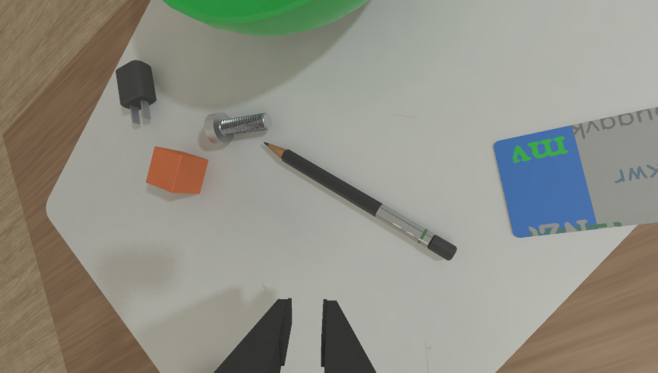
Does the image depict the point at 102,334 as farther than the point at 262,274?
Yes

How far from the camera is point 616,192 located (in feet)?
0.49

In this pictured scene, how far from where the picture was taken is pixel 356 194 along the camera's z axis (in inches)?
7.44

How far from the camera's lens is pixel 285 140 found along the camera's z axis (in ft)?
0.72

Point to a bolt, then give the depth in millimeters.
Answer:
[227,127], 217 millimeters

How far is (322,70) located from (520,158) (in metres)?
0.13

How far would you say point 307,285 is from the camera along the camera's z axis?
20.7 cm

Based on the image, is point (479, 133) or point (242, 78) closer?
point (479, 133)

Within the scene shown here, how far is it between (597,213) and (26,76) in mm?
2611

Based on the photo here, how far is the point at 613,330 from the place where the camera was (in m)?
0.15

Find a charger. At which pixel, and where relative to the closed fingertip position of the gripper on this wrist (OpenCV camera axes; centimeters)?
(136, 88), offset (-14.8, -13.6, 10.9)

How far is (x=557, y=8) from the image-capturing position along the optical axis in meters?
0.16

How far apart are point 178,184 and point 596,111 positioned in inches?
10.08

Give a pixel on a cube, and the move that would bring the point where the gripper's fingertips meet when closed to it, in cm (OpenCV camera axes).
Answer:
(176,171), offset (-9.8, -6.8, 7.6)

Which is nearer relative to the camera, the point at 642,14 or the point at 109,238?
the point at 642,14

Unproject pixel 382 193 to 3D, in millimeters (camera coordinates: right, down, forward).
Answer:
(33, 5, 192)

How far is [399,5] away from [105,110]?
0.28 meters

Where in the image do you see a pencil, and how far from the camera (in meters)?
(367, 203), 0.186 meters

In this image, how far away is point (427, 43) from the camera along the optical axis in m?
0.19

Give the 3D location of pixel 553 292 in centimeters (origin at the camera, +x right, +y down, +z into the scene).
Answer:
(11.6, 5.5, 15.8)

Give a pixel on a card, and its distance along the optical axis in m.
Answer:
[582, 176], 0.156 m

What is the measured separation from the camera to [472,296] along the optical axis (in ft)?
0.56
